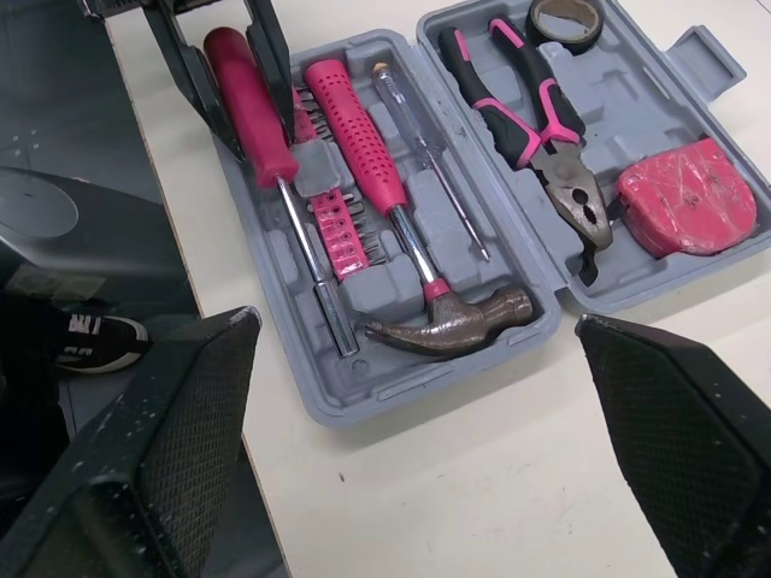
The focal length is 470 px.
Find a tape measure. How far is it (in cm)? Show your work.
Position in the image: (687, 199)
Opposite edges: (626, 223), (746, 183)
Apparent span = √((746 − 626)² + (223 − 183)²) = 126 px
True span ≈ 6.1 cm
Depth = focal length × true span / apparent span = 470 × 6.1 / 126 = 22.8 cm
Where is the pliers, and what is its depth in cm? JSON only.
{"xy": [542, 145], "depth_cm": 25.0}
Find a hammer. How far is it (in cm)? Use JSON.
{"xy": [355, 137], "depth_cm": 24.7}
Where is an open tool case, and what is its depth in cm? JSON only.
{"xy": [363, 403], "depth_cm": 19.7}
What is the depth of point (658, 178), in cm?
23.6
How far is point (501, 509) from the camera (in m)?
0.200
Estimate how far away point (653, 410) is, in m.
0.075
